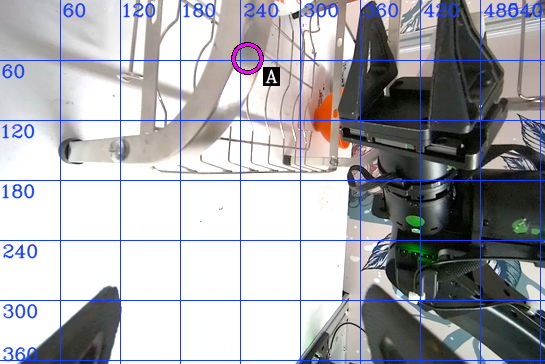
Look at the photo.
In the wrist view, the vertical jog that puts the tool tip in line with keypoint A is 3.0 in up.
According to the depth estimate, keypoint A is 3.0 in from the camera.
